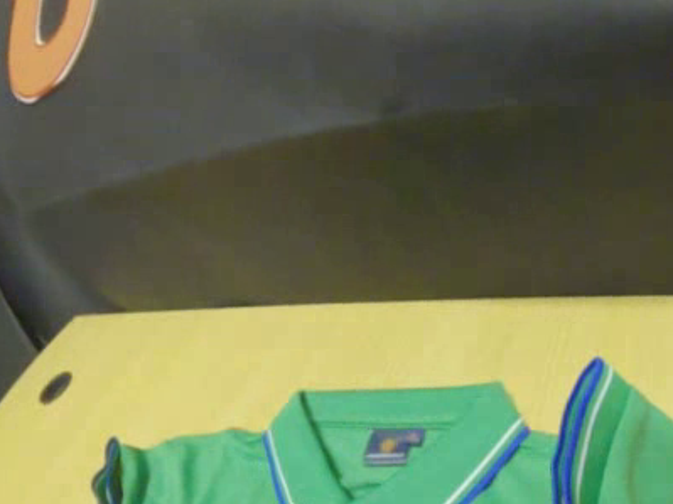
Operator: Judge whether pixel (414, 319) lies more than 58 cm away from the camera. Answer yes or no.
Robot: no
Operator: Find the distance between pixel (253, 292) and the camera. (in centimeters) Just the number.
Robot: 52.8
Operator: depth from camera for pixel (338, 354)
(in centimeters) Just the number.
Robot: 41.6
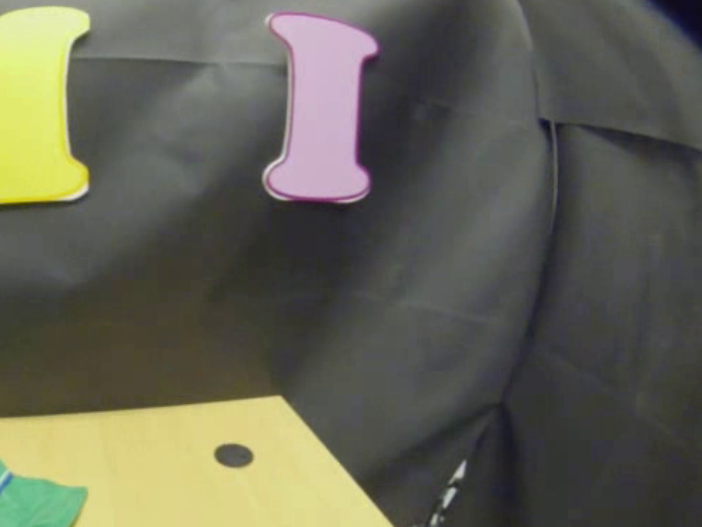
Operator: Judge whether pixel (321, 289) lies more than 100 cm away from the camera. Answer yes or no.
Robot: no
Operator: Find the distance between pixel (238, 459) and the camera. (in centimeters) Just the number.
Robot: 53.0
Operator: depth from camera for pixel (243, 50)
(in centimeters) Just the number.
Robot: 53.2
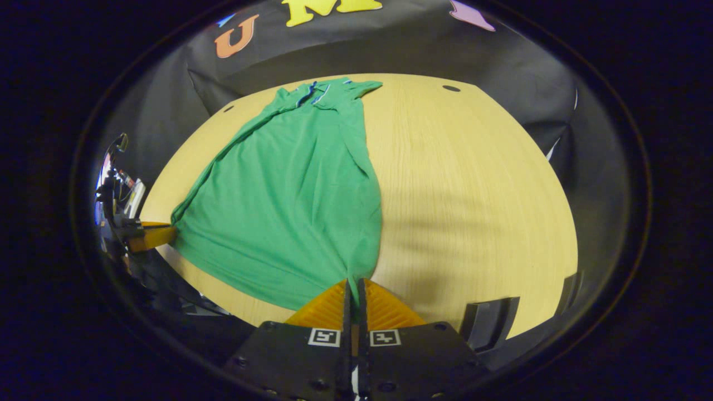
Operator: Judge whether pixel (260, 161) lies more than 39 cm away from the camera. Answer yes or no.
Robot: no
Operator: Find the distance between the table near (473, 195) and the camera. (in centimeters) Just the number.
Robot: 17.2
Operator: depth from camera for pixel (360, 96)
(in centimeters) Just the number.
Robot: 32.7
